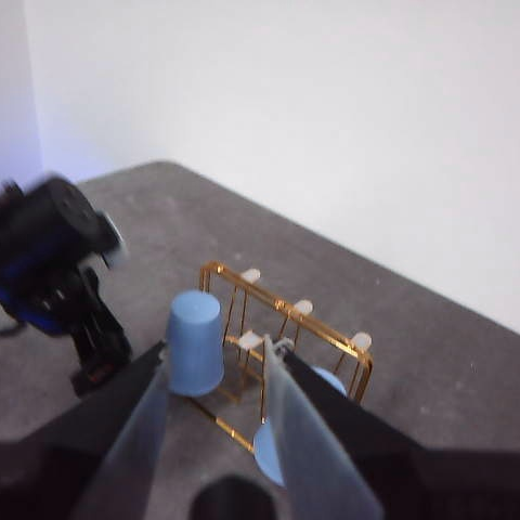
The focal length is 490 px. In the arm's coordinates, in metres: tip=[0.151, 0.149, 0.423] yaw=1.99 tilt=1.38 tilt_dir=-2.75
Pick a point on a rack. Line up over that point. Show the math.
Rack: pixel (228, 270)
Where the gripper would land: below the picture
Gap right in the picture ≈ 0.037 m
Gap up in the picture ≈ 0.384 m
Picture right, in the arm's axes = (cos(yaw), sin(yaw)) = (cos(1.99), sin(1.99)) = (-0.407, 0.913)
Picture up, in the arm's axes = (-sin(yaw), cos(yaw)) = (-0.913, -0.407)
Move = gap right × picture right + gap up × picture up = 0.037 × (-0.407, 0.913) + 0.384 × (-0.913, -0.407) = (-0.366, -0.123) m
New position = tip + move = (0.151, 0.149) + (-0.366, -0.123) = (-0.215, 0.026) m
Length of the move = √((-0.366)² + (-0.123)²) = 0.386 m
Lined up to begin with (within 0.02 m)? 0.386 ≥ 0.02, so no
